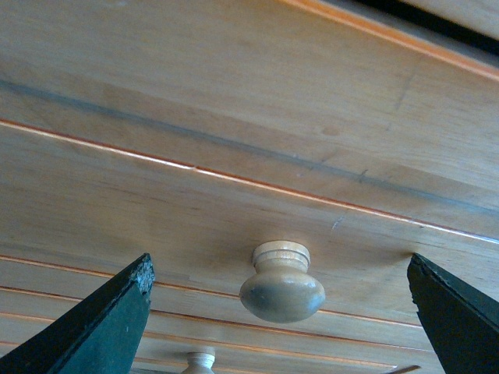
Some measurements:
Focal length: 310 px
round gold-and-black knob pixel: can't see any round gold-and-black knob
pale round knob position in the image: (x=281, y=285)
